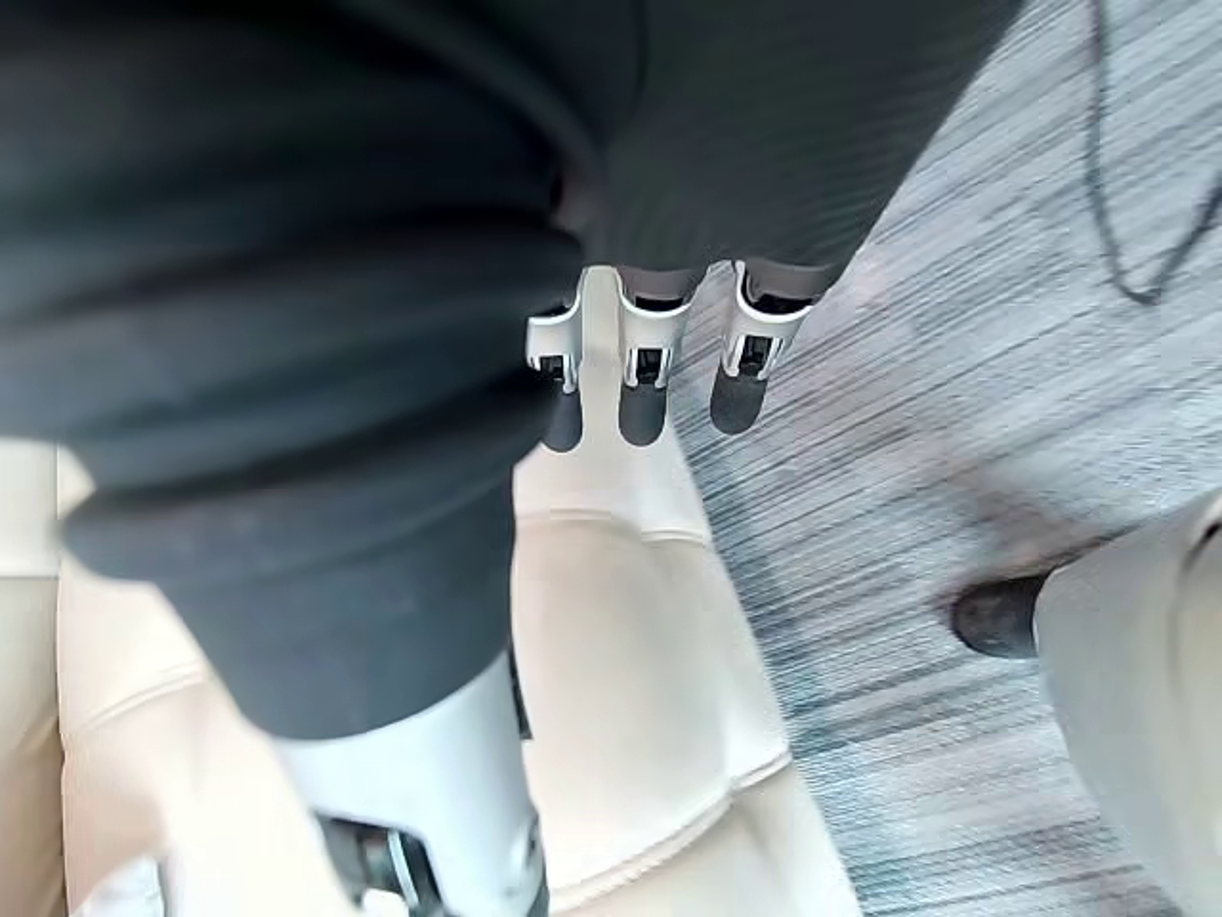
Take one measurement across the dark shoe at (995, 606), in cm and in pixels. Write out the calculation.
True span ~ 6.7 cm
Edge pixels: (987, 656), (1001, 579)
Apparent span = sqrt((1001 - 987)**2 + (656 - 579)**2) = 78 px
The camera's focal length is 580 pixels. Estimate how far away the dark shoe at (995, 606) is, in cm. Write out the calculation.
Depth = focal length * true span / apparent span = 580 * 6.7 / 78 = 49.8 cm
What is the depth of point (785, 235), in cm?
8.3
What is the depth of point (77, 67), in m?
0.034
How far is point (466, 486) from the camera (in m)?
0.060
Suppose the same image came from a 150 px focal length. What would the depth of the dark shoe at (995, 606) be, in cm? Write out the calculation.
Depth = focal length * true span / apparent span = 150 * 6.7 / 78 = 12.9 cm
